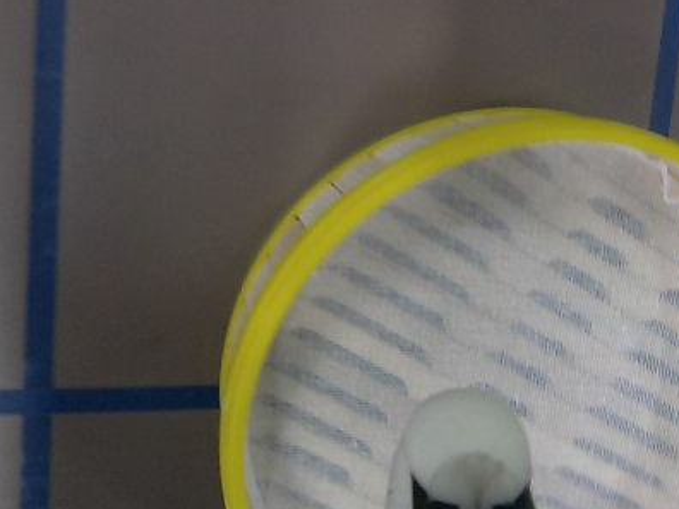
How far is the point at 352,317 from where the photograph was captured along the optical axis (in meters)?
0.257

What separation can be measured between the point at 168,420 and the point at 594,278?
0.520 ft

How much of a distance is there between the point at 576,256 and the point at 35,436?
0.196 metres

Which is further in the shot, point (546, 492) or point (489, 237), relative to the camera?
point (546, 492)

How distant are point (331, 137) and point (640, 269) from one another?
0.382 ft

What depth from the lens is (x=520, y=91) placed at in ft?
0.936

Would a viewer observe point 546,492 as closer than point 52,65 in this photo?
No

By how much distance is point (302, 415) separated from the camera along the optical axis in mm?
260

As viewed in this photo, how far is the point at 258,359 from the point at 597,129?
0.400ft

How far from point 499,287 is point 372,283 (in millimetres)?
44

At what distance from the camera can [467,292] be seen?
0.865 feet

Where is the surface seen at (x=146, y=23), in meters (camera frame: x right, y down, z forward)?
(-0.063, -0.075, 0.260)

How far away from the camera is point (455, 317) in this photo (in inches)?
10.43

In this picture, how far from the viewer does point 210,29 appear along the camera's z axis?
26.3cm

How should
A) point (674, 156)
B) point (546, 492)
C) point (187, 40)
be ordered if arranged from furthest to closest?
point (546, 492), point (187, 40), point (674, 156)

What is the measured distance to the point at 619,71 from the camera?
290mm

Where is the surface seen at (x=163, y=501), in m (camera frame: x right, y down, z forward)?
(-0.063, 0.090, 0.301)

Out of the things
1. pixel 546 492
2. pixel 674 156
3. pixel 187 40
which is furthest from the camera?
pixel 546 492

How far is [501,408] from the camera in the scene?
15.2 centimetres

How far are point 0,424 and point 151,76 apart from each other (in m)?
0.129

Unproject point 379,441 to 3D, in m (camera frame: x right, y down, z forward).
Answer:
(0.014, 0.062, 0.269)

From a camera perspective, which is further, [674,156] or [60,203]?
[60,203]

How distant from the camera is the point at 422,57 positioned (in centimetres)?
27.6
